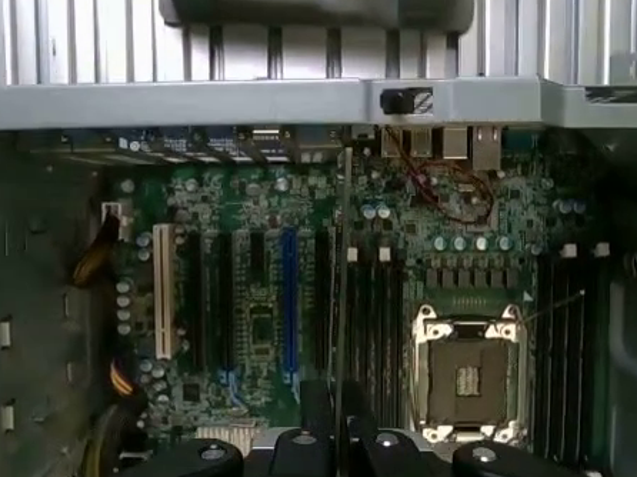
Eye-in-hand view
How far off is the spot at pixel (473, 226) from whoever took this picture in meters? A rough figure will do.
Answer: about 0.37 m
Let me know the depth of the spot at pixel (240, 306). In meters, please. A rough figure will do.
Answer: about 0.37 m
Does the spot at pixel (84, 147) lie farther from the camera than the spot at pixel (266, 393)? True or false?
Answer: false
how much further back is the spot at pixel (222, 363) compared to the spot at pixel (33, 97)
In meters, please. A rough figure will do.
Answer: about 0.16 m
What's the depth to the spot at pixel (29, 332) in meters? A rough figure will do.
Answer: about 0.26 m
